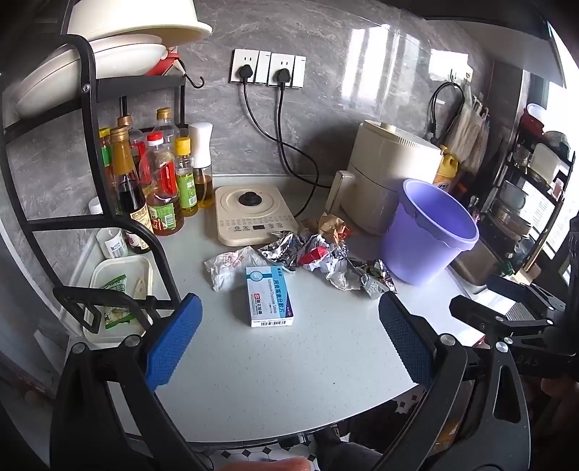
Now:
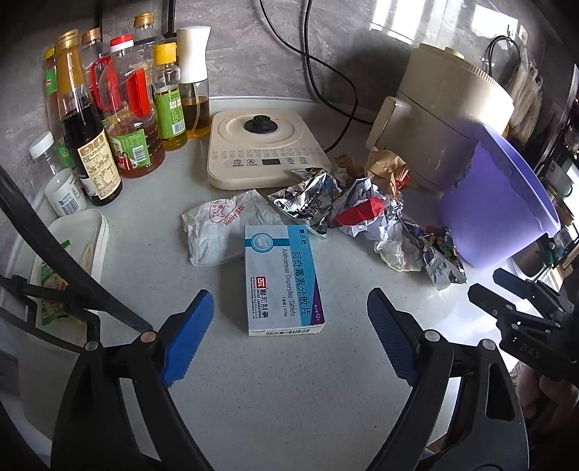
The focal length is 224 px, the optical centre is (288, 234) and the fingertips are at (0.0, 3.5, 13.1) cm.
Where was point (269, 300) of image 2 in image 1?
[262, 305]
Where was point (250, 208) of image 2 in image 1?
[247, 258]
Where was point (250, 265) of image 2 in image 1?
[250, 288]
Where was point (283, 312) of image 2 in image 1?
[270, 311]
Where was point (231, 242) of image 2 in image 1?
[237, 277]
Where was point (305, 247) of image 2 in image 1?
[281, 278]
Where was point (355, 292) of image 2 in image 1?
[314, 303]
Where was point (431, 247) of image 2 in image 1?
[365, 273]
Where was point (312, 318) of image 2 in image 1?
[286, 314]
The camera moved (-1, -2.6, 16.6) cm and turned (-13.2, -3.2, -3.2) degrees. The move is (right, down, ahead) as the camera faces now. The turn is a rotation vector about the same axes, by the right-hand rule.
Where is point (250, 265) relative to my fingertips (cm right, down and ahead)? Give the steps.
In image 1: (250, 288)
Lens distortion: too large to triangulate
Depth ≈ 19.6 cm
Right of the camera = (x - centre x) · depth / focal length = (250 - 288) · 19.6 / 224 = -3.3 cm
Down from the camera = (y - centre y) · depth / focal length = (265 - 234) · 19.6 / 224 = 2.7 cm
Offset = (right, down, depth) - fingertips = (-3.3, 2.7, 19.6) - (0.0, 3.5, 13.1) = (-3.3, -0.8, 6.5) cm
Would the fingertips close on that exact spot? no
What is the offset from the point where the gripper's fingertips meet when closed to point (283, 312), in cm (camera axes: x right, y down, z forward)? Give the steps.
In image 1: (270, 311)
Lens distortion: small
Without the rotation = (270, 311) rotated by (13.2, 3.2, 3.2) degrees = (281, 256)
Shift in y = 256 - 312 = -56 px
Pixels from centre = 256 - 234 = 22 px
Depth = (focal length · move down - pixels from centre · move ahead) / shift = (224 · (-2.6) - 22 · 16.6) / (-56) = (-582.4 - 365.2) / (-56) = -947.6 / (-56) = 16.9 cm
Right of the camera ≈ -0.4 cm
Down from the camera ≈ 6.2 cm
Offset = (right, down, depth) - fingertips = (-0.4, 6.2, 16.9) - (0.0, 3.5, 13.1) = (-0.4, 2.7, 3.8) cm
Would the fingertips close on that exact spot? no
